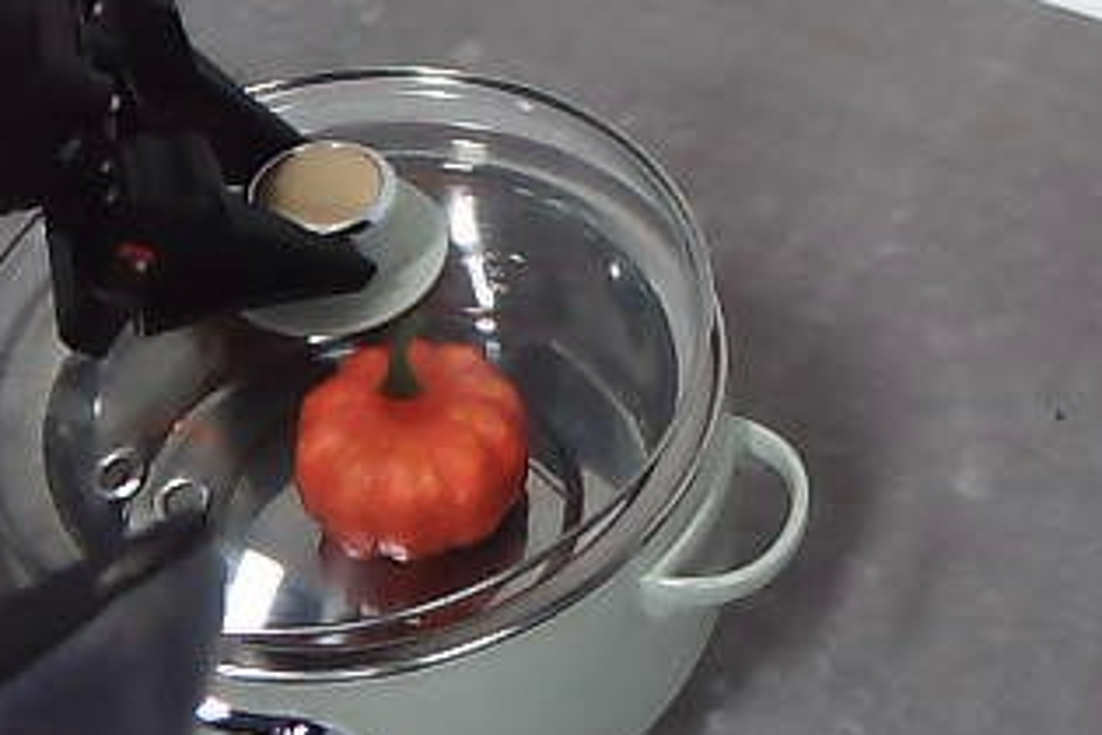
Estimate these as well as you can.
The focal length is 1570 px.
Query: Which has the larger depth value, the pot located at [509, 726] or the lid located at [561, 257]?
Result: lid
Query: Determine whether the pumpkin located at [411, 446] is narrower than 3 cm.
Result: Nope.
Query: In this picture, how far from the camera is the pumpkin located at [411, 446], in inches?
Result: 21.2
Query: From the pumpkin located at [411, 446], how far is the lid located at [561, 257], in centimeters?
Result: 9.5
